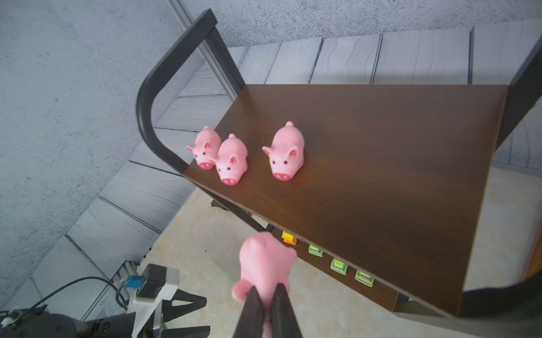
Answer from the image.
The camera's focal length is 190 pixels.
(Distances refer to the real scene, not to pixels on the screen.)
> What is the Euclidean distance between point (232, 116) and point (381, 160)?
The distance is about 189 mm.
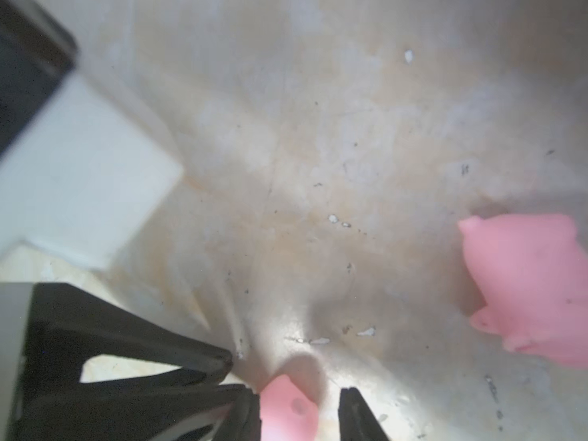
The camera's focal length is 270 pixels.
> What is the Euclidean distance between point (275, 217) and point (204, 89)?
The distance is about 68 mm.
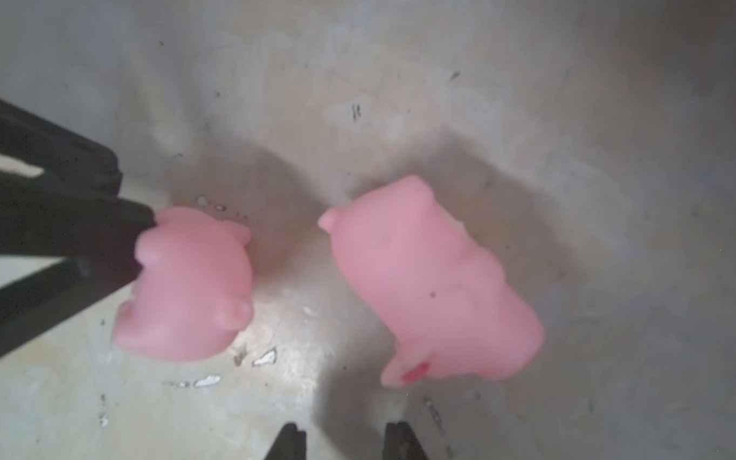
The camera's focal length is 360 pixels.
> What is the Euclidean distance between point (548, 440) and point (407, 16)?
The distance is about 108 mm.
